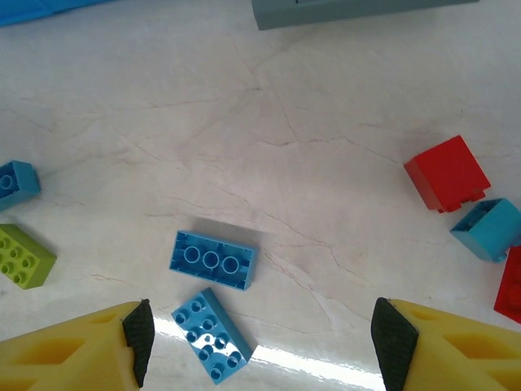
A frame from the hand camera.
Operator: Scanning this photo from bottom to top, which of the blue brick located at (223, 352) or the blue lego located at (208, 258) do you reach last?
Robot: the blue lego
Operator: If the photo were rotated 90 degrees clockwise, which would be further right: the blue brick located at (223, 352) or the blue lego located at (208, 258)?
Robot: the blue lego
Operator: Would pushing the blue brick located at (223, 352) toward the lime green brick located at (26, 261) send it rightward in this image?
Robot: no
Operator: Does moving the lime green brick located at (26, 261) a short way to the left in the image take it farther from the blue lego located at (208, 258)?
Robot: yes
